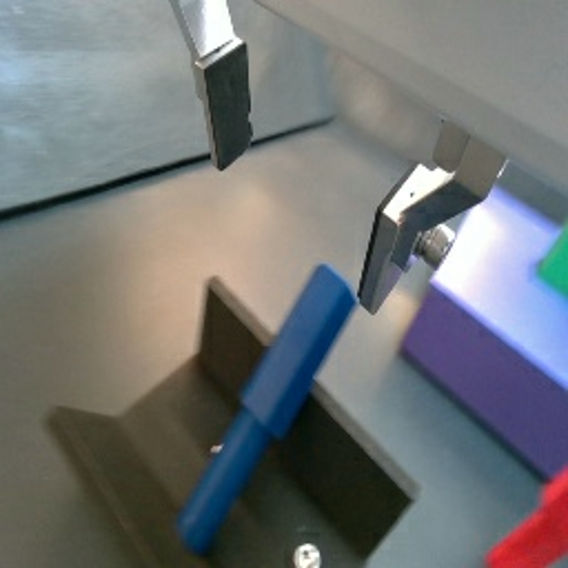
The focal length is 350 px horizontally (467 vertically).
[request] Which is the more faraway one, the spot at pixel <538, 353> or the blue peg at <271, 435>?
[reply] The spot at pixel <538, 353>
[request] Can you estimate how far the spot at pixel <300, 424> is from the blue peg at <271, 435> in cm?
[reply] 3 centimetres
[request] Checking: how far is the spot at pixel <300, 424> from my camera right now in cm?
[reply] 16 centimetres
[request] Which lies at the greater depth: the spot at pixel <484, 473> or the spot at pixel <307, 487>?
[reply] The spot at pixel <484, 473>
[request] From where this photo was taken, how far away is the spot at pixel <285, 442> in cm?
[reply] 17 centimetres
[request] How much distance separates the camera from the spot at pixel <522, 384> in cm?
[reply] 22 centimetres
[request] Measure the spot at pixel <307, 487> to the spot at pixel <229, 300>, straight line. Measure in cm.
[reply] 8 centimetres
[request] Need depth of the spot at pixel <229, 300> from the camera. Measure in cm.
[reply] 17 centimetres
